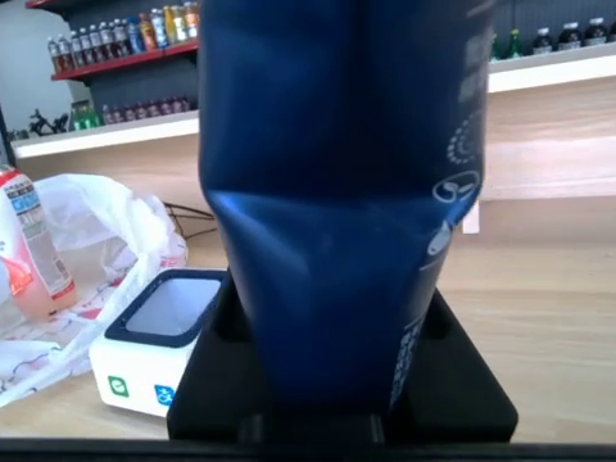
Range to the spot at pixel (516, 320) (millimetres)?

The camera is 362 mm from the spot at pixel (516, 320).

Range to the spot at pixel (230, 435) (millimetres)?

The camera is 66 mm from the spot at pixel (230, 435).

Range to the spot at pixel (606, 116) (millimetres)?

The camera is 488 mm from the spot at pixel (606, 116).

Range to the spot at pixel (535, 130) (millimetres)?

The camera is 514 mm from the spot at pixel (535, 130).

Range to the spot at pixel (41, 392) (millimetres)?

The camera is 372 mm from the spot at pixel (41, 392).

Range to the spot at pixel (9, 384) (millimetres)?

The camera is 383 mm from the spot at pixel (9, 384).

